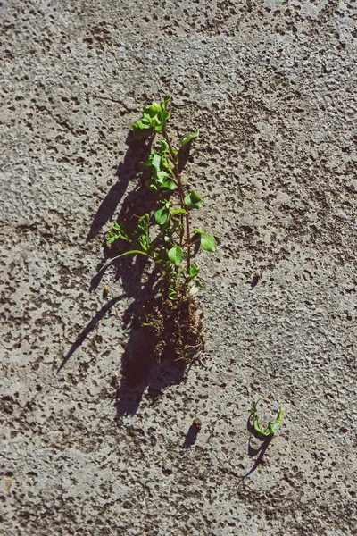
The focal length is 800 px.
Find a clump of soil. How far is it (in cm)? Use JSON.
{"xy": [173, 330], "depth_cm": 45.0}
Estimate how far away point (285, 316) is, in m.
0.463
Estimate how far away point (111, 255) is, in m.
0.452
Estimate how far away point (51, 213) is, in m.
0.449
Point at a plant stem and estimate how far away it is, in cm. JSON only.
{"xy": [180, 197], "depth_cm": 44.6}
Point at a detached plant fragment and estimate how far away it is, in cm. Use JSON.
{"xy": [166, 240], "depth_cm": 44.2}
